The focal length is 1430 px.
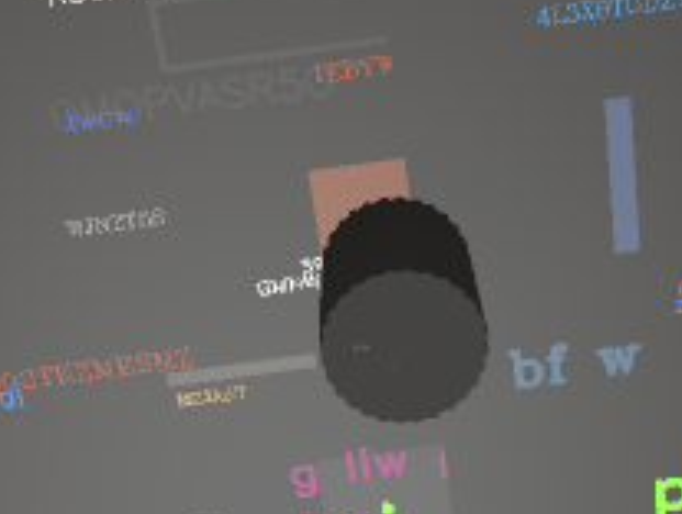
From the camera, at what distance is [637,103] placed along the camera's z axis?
0.213 meters

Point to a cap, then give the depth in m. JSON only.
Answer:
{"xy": [400, 311], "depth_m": 0.193}

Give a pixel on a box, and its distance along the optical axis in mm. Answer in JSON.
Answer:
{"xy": [265, 31], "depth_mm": 209}

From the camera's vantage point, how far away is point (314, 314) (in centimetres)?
22.5

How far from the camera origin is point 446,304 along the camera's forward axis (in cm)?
19.2

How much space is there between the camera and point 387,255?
19.6cm

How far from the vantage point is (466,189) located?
0.714 ft
